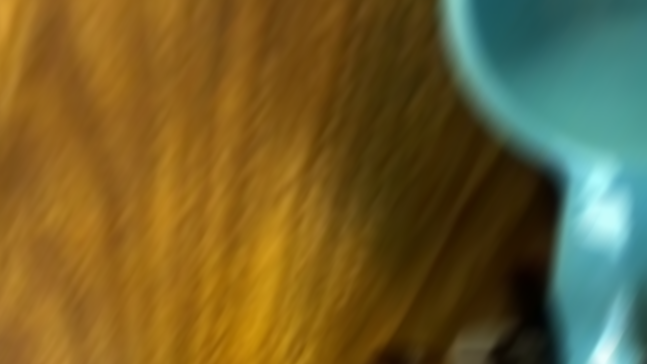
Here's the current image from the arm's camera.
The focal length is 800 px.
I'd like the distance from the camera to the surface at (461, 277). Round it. around 17 cm
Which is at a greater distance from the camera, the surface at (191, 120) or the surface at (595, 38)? the surface at (191, 120)
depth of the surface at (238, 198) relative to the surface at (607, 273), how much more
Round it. around 3 cm
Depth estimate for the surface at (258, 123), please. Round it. around 16 cm
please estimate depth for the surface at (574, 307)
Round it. around 15 cm
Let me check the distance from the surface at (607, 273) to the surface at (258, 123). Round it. around 7 cm
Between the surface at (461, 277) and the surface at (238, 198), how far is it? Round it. around 5 cm
